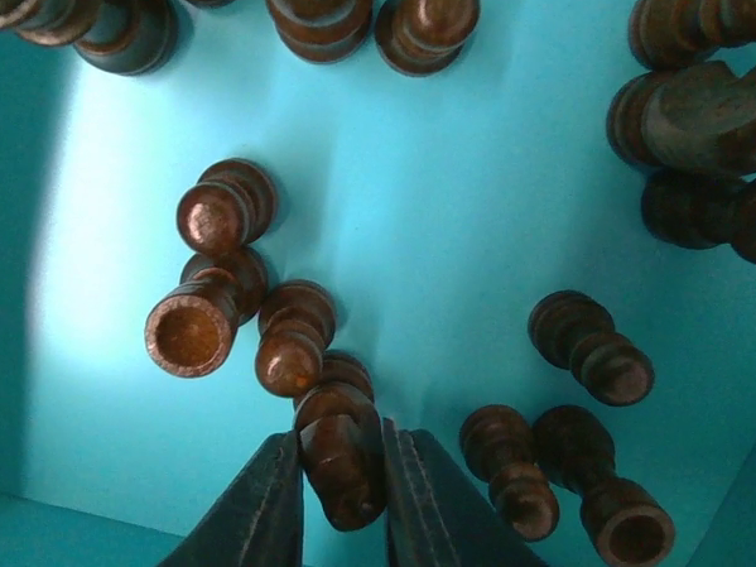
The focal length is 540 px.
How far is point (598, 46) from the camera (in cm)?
9.8
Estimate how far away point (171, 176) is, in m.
0.104
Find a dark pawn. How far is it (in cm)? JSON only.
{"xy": [579, 345], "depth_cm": 9.7}
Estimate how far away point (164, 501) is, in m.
0.122
